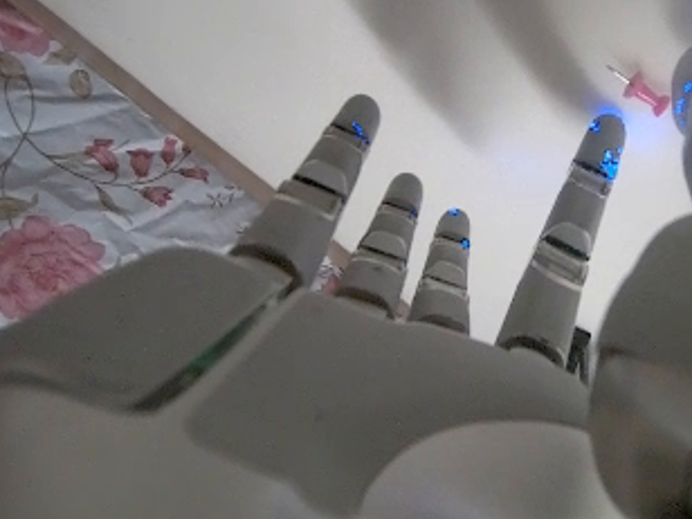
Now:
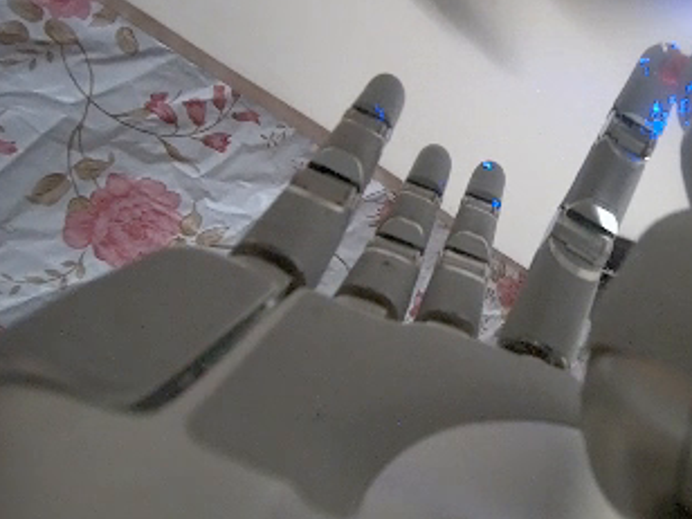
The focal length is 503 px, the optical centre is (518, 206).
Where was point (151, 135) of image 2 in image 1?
[86, 181]
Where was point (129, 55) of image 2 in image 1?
[79, 97]
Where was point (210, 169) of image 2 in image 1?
[144, 223]
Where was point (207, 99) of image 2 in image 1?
[155, 152]
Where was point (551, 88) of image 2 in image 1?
[508, 154]
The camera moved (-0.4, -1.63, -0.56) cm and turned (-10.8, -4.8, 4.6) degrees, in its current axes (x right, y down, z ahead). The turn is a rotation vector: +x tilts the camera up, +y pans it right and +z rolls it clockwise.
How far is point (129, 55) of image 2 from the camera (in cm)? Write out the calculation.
Same point in image 1: (79, 97)
Lens distortion: small, but non-square pixels can throw off triangulation
Depth ≈ 46.9 cm
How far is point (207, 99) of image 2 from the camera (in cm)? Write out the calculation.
Same point in image 1: (155, 152)
Lens distortion: small, but non-square pixels can throw off triangulation
Depth ≈ 50.8 cm
